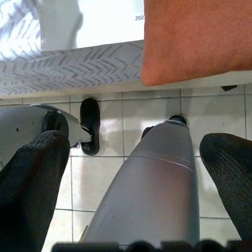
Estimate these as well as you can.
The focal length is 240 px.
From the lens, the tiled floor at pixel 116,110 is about 760 millimeters away.
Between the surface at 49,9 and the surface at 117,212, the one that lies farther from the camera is the surface at 49,9.
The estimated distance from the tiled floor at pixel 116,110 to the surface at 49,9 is 452 millimeters.
